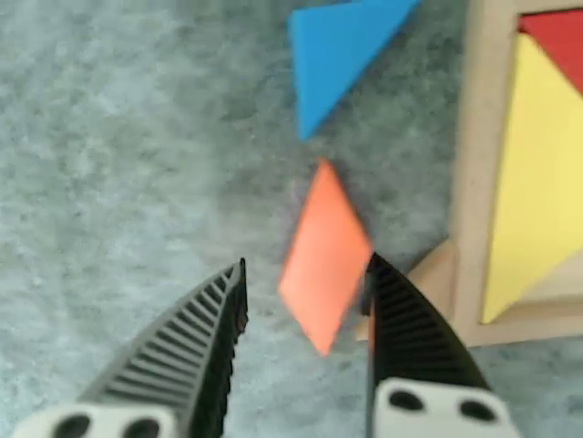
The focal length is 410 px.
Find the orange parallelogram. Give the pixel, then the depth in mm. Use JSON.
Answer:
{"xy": [321, 246], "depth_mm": 128}

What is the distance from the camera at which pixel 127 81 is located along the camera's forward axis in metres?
0.117

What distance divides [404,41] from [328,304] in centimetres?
8.0

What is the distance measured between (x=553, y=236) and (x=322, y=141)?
0.080 metres

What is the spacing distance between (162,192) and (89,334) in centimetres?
6.4

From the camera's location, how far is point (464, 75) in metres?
0.117

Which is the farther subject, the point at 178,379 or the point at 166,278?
the point at 166,278

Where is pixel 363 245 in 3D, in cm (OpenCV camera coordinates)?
(2.5, 1.0, 12.5)

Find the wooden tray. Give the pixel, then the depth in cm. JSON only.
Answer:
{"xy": [468, 137], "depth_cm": 11.7}

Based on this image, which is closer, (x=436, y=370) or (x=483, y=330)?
(x=436, y=370)

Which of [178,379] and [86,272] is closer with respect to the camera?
[178,379]

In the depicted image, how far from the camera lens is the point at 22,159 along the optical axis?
125 mm

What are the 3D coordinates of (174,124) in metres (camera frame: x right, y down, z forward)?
(-0.031, -0.026, 0.122)

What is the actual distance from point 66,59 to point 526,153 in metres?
0.132

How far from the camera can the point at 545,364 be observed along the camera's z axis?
0.518ft

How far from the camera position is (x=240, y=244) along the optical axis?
137 mm

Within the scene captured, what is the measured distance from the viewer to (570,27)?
0.348ft

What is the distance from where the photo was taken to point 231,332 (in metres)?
0.104

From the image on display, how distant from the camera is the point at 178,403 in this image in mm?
75
